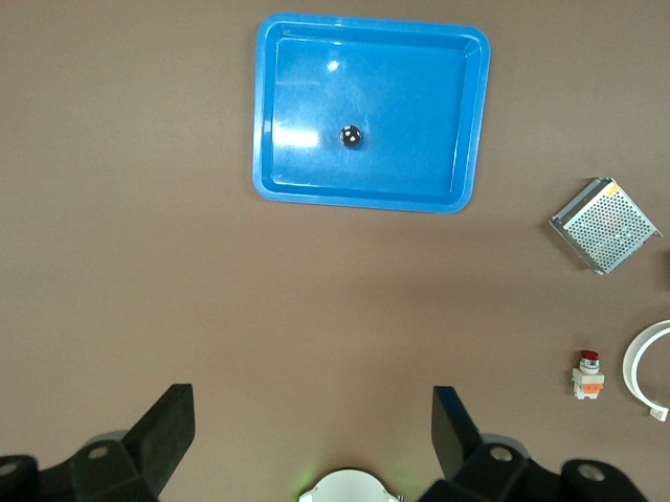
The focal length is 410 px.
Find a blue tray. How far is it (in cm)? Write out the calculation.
Position in the image: (284, 104)
Opposite edges: (255, 105), (481, 121)
Size in pixels = sqrt((481 - 255)^2 + (121 - 105)^2) = 227 px
Actual size: about 33.5 cm
Depth = focal length * actual size / size in pixels = 410 * 33.5 / 227 = 60.5 cm
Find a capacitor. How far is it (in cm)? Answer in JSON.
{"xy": [352, 136], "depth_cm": 58.1}
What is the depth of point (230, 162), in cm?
63.6
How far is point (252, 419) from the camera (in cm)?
73.1
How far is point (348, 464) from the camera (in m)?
0.750
